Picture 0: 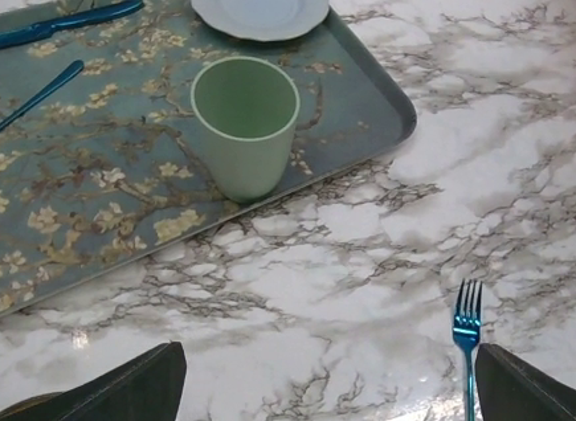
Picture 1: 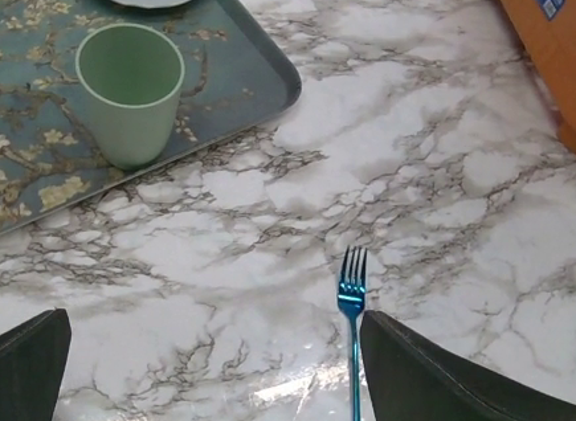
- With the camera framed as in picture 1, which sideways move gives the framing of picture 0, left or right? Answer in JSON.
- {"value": "left"}
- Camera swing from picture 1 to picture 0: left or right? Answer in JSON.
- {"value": "left"}
